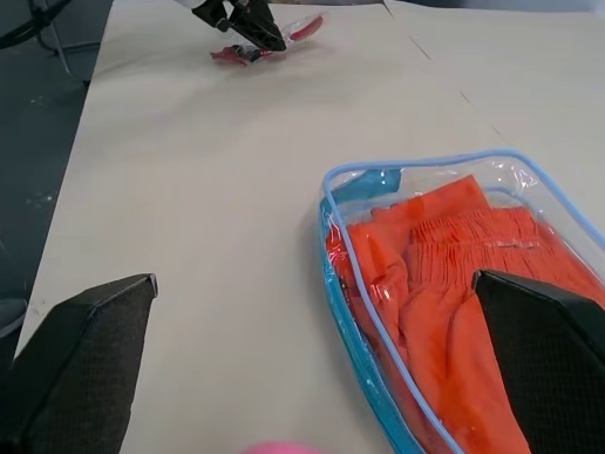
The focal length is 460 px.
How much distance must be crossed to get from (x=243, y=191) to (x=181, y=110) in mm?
132

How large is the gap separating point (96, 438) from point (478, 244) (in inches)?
10.11

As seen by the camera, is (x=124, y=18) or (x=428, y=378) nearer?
(x=428, y=378)

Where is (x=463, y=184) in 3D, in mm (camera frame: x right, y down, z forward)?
(111, -29, 321)

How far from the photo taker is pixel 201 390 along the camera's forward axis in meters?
0.220

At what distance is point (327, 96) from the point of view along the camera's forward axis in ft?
1.537

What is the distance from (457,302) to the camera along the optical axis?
0.253 meters

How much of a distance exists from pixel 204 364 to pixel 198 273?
6.3 cm

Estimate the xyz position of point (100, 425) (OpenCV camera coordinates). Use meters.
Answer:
(-0.031, 0.030, 0.069)

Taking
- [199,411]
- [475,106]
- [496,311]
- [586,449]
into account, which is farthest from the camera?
[475,106]

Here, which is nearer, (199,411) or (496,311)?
(496,311)

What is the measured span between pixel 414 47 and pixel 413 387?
49.5 cm

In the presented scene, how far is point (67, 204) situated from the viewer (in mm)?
314

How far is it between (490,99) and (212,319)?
0.403 meters

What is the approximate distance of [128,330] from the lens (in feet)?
0.274

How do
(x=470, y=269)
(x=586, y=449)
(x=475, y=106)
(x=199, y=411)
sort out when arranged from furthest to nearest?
1. (x=475, y=106)
2. (x=470, y=269)
3. (x=199, y=411)
4. (x=586, y=449)

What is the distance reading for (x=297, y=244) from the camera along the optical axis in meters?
0.302

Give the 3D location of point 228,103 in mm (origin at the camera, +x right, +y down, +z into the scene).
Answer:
(-69, -115, 439)

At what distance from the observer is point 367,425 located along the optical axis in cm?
21.3

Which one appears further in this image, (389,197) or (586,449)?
(389,197)

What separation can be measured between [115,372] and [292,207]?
10.16 inches

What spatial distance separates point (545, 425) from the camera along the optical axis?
2.93 inches

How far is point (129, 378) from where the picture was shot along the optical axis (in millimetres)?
83
